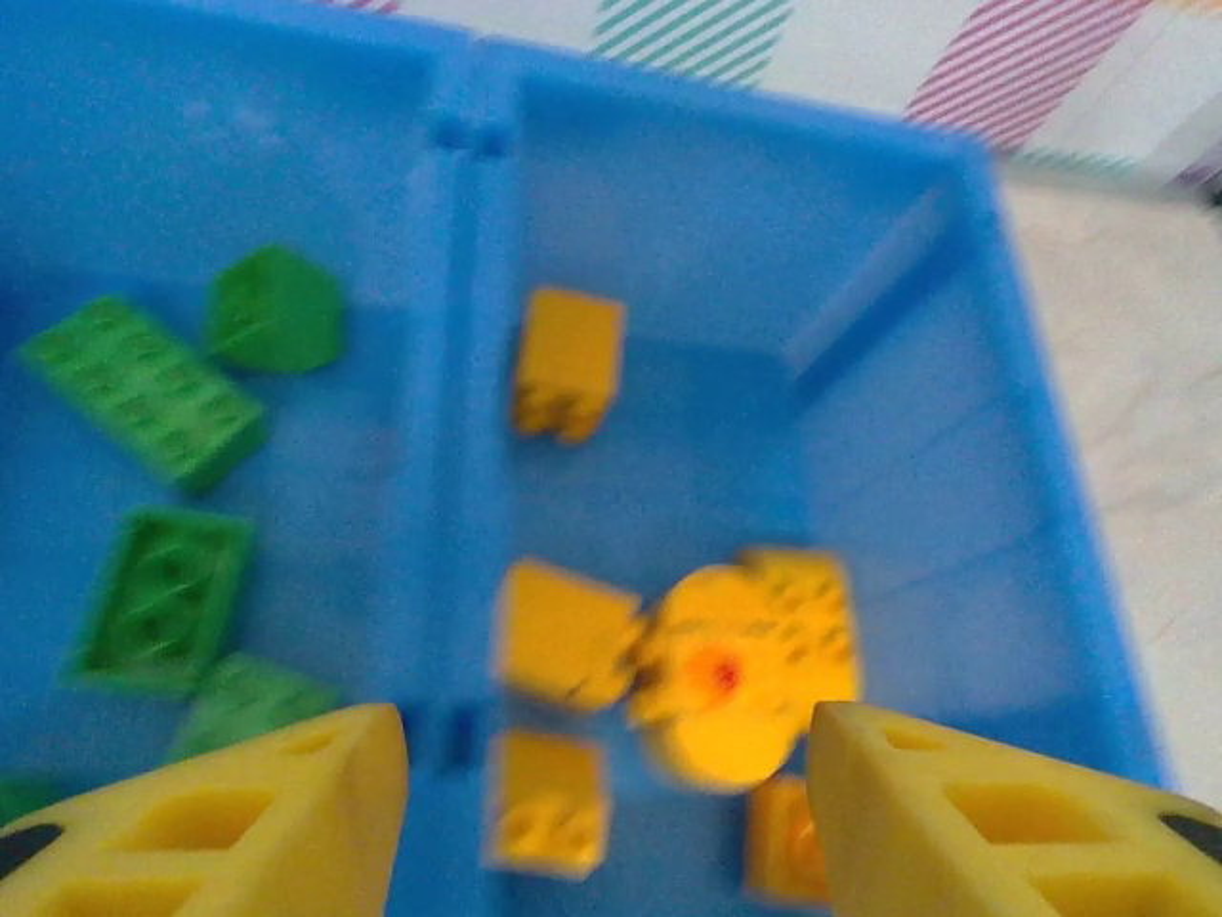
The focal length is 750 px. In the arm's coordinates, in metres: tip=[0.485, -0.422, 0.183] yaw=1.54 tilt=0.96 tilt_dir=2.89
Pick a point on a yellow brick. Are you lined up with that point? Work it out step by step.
Yellow brick: pixel (554, 807)
Where the gripper would land, going straight down: (459, 801)
Error right in the picture ≈ 0.023 m
Error up in the picture ≈ -0.002 m
Picture right, in the arm's axes = (cos(yaw), sin(yaw)) = (cos(1.54), sin(1.54)) = (0.031, 1.000)
Picture up, in the arm's axes = (-sin(yaw), cos(yaw)) = (-1.000, 0.031)
Move = error right · picture right + error up · picture up = 0.023 · (0.031, 1.000) + (-0.002) · (-1.000, 0.031) = (0.003, 0.023) m
New position = tip + move = (0.485, -0.422) + (0.003, 0.023) = (0.488, -0.399) m
Length of the move = √(0.003² + 0.023²) = 0.023 m
Lined up (within 0.02 m)? 0.023 ≥ 0.02, so no
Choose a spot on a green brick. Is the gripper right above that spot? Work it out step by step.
Green brick: pixel (107, 358)
Where the gripper would land, going straight down: (459, 801)
Error right in the picture ≈ -0.118 m
Error up in the picture ≈ 0.122 m
Picture right, in the arm's axes = (cos(yaw), sin(yaw)) = (cos(1.54), sin(1.54)) = (0.031, 1.000)
Picture up, in the arm's axes = (-sin(yaw), cos(yaw)) = (-1.000, 0.031)
Move = error right · picture right + error up · picture up = -0.118 · (0.031, 1.000) + 0.122 · (-1.000, 0.031) = (-0.126, -0.114) m
New position = tip + move = (0.485, -0.422) + (-0.126, -0.114) = (0.359, -0.536) m
Length of the move = √((-0.126)² + (-0.114)²) = 0.170 m
Lined up (within 0.02 m)? 0.170 ≥ 0.02, so no
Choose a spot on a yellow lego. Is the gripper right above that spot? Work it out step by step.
Yellow lego: pixel (566, 383)
Where the gripper would land, going straight down: (459, 801)
Error right in the picture ≈ 0.022 m
Error up in the picture ≈ 0.127 m
Picture right, in the arm's axes = (cos(yaw), sin(yaw)) = (cos(1.54), sin(1.54)) = (0.031, 1.000)
Picture up, in the arm's axes = (-sin(yaw), cos(yaw)) = (-1.000, 0.031)
Move = error right · picture right + error up · picture up = 0.022 · (0.031, 1.000) + 0.127 · (-1.000, 0.031) = (-0.126, 0.026) m
New position = tip + move = (0.485, -0.422) + (-0.126, 0.026) = (0.359, -0.396) m
Length of the move = √((-0.126)² + 0.026²) = 0.129 m
Lined up (within 0.02 m)? 0.129 ≥ 0.02, so no
